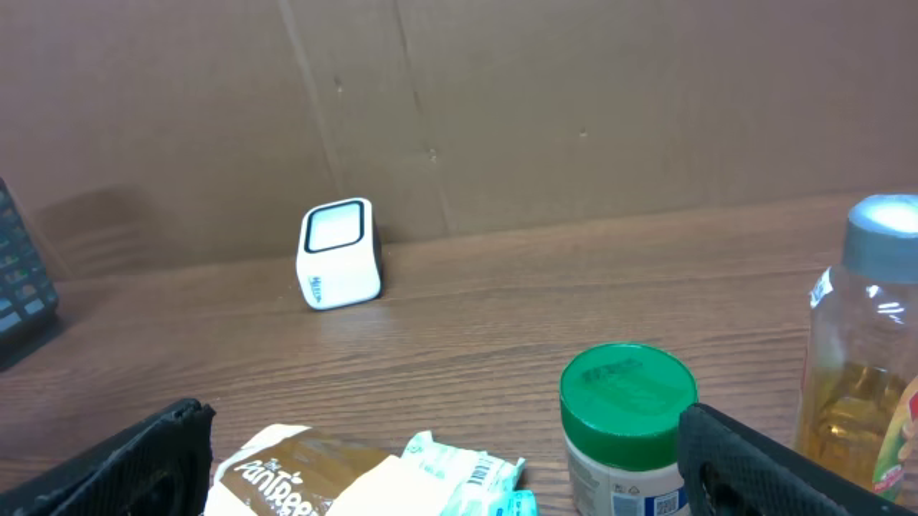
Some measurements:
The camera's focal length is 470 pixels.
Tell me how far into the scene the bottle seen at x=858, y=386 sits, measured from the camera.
Approximately 19.2 cm
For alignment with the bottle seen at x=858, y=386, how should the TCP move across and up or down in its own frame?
16.8 cm right and 5.8 cm down
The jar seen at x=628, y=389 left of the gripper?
No
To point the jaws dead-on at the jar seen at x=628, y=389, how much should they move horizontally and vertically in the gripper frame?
8.4 cm right and 8.2 cm down
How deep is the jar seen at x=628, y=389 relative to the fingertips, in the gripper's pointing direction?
Approximately 10.8 cm
